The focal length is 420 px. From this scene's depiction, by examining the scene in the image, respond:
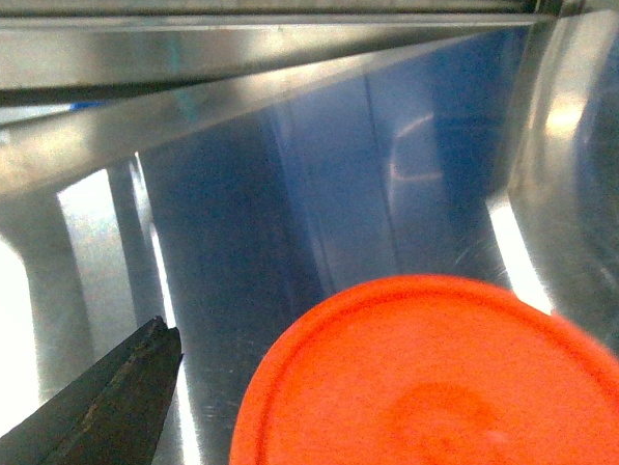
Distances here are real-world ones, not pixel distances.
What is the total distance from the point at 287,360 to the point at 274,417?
0.01 metres

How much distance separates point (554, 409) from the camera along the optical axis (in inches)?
2.79

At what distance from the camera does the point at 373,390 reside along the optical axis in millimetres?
75

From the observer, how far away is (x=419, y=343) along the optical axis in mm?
80

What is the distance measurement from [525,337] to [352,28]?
361mm

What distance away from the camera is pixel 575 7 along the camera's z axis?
430mm

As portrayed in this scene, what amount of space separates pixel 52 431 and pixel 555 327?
8.8cm

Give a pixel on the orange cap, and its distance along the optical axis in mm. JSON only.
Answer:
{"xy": [439, 388], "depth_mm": 74}

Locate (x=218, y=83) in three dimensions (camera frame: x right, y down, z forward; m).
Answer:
(-0.074, -0.120, 0.337)

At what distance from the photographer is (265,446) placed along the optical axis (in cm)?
7.4

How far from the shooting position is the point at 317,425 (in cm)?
7.3

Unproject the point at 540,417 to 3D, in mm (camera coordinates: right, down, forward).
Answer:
(40, 32, 70)

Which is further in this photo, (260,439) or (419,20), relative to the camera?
(419,20)

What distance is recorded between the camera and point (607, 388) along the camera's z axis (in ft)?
0.23

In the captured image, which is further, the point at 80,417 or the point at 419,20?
the point at 419,20

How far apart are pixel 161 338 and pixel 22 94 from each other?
0.32m

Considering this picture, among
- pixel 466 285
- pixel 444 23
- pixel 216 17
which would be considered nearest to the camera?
pixel 466 285

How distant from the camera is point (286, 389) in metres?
0.08
